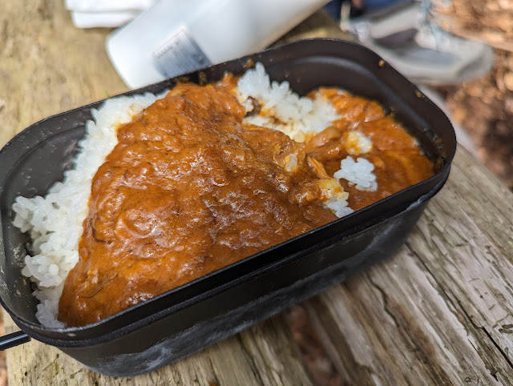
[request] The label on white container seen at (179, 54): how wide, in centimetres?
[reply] 2.3 centimetres
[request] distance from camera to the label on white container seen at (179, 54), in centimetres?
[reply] 26.1 centimetres
